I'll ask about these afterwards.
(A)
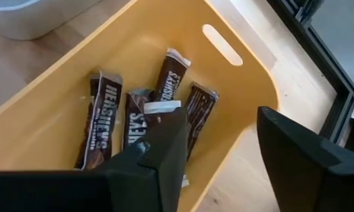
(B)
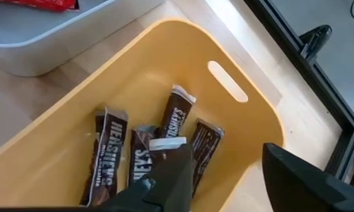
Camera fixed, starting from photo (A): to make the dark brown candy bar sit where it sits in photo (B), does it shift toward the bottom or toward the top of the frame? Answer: toward the bottom
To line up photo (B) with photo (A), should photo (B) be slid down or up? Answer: up
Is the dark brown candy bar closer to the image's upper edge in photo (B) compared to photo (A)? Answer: no
